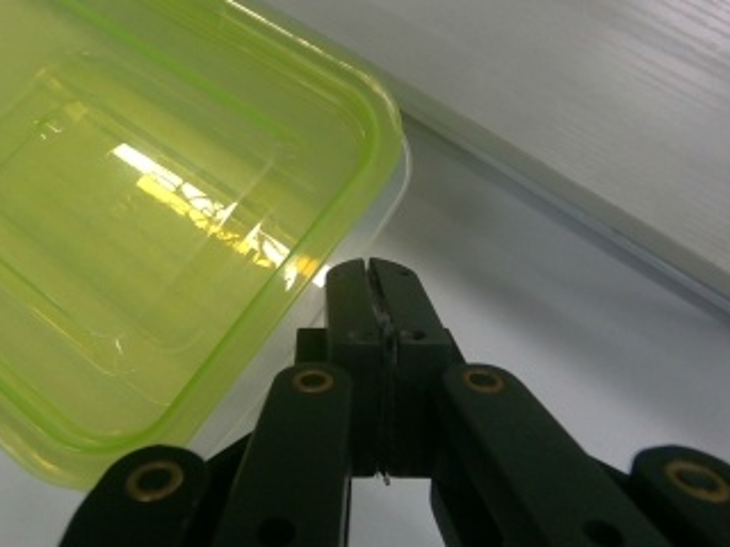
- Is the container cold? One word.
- Unknown
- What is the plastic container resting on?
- The container is resting on a white surface.
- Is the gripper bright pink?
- No, it's black.
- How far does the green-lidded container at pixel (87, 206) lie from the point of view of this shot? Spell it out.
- sixteen centimetres
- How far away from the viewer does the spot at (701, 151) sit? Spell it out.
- sixteen centimetres
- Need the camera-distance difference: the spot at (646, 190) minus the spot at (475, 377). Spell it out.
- eight centimetres
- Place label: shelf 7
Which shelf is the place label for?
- Shelf 7
